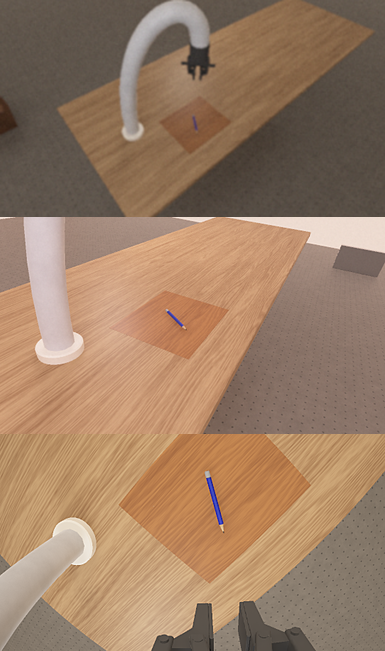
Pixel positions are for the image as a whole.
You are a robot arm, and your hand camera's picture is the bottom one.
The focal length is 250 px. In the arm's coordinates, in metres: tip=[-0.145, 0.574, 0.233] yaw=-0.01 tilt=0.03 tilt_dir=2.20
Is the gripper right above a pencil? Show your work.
Pencil: at (214, 499)
Spot straight below the gripper: (213, 505)
Offset right in the picture ≈ 0.003 m
Offset up in the picture ≈ 0.011 m
Picture right, in the arm's axes = (cos(yaw), sin(yaw)) = (cos(-0.01), sin(-0.01)) = (1.000, -0.010)
Picture up, in the arm's axes = (-sin(yaw), cos(yaw)) = (0.010, 1.000)
Move = offset right × picture right + offset up × picture up = 0.003 × (1.000, -0.010) + 0.011 × (0.010, 1.000) = (0.003, 0.011) m
New position = tip + move = (-0.145, 0.574) + (0.003, 0.011) = (-0.142, 0.585) m
Length of the move = √(0.003² + 0.011²) = 0.011 m
Lined up (within 0.02 m)? 0.011 < 0.02, so yes
